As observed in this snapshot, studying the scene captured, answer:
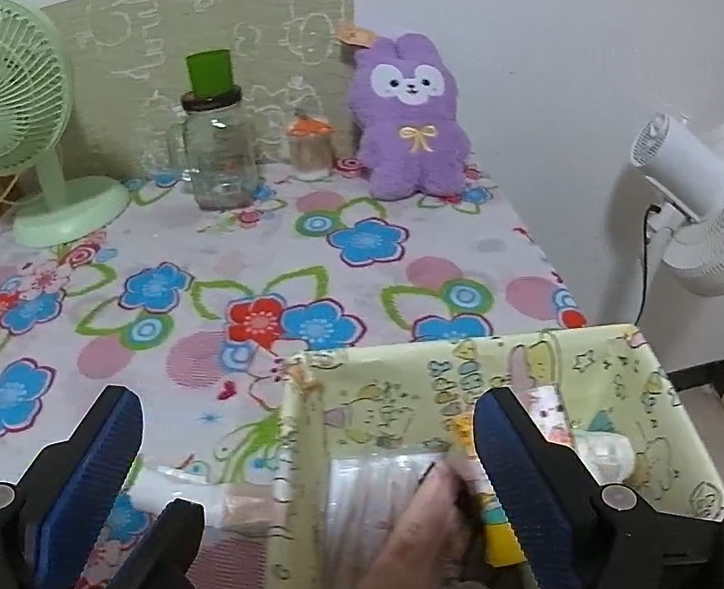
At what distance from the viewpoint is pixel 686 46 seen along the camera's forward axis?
2.080ft

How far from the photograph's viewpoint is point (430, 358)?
24.8cm

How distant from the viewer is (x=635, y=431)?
9.23 inches

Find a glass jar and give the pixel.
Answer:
(218, 150)

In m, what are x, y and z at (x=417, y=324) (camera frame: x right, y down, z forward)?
(0.046, 0.024, 0.409)

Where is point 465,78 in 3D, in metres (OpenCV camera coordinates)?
(0.152, -0.299, 0.651)

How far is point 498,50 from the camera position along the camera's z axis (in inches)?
24.75

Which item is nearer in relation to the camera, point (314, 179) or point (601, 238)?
point (314, 179)

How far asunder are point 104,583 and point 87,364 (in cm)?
20.0

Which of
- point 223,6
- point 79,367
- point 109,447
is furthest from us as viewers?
point 223,6

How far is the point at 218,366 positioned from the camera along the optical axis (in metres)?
0.38

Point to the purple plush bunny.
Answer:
(413, 118)

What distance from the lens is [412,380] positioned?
25.4cm

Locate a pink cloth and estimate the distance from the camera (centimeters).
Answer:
(413,542), 23.0 centimeters

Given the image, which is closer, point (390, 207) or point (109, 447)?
point (109, 447)

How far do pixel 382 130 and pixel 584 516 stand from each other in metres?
0.54

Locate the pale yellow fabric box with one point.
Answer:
[472,525]

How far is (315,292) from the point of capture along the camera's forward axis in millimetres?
448

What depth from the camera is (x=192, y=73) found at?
49.1 cm

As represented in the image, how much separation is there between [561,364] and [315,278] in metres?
0.26

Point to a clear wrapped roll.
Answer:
(376,488)

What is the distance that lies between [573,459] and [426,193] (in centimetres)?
52.0
